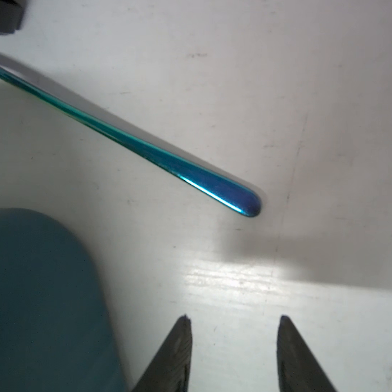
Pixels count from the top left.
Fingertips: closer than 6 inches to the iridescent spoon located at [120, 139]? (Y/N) Y
